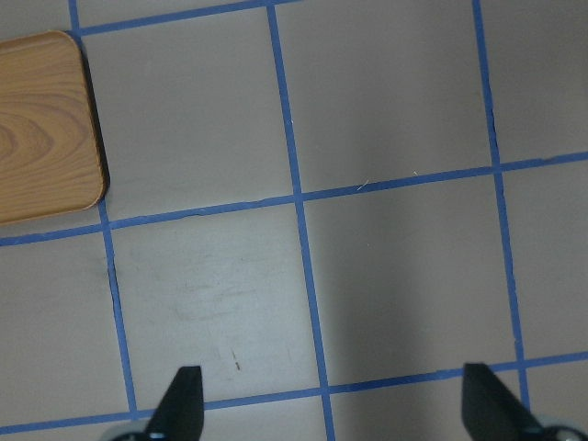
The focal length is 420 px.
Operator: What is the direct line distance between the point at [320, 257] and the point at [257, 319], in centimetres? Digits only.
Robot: 10.8
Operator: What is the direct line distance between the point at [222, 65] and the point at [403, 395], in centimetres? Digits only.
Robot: 46.0
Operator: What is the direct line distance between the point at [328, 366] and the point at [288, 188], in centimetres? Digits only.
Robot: 22.4
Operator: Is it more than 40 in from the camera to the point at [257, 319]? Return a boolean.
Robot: False
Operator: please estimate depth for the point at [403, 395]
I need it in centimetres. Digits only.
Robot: 52.1
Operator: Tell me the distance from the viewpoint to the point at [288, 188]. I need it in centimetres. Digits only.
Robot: 51.9
